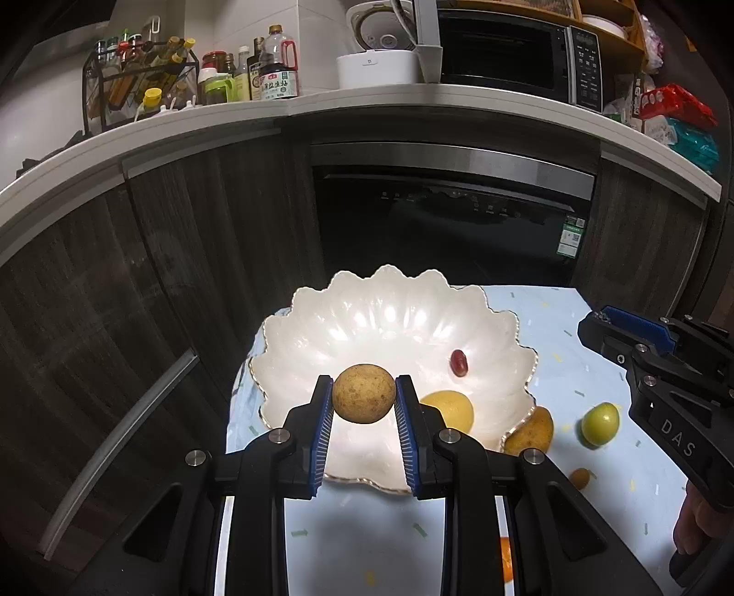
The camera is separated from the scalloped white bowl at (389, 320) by 0.368 m.
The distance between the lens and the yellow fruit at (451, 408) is 0.216 m.
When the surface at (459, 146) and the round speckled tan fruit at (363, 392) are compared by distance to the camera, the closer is the round speckled tan fruit at (363, 392).
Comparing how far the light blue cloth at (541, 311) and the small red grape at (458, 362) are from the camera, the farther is the light blue cloth.
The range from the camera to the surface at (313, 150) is 0.536 m.
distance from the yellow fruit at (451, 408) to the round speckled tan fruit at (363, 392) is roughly 0.142 m
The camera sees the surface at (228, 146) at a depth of 0.393 m.
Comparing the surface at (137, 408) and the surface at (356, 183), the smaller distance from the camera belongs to the surface at (137, 408).
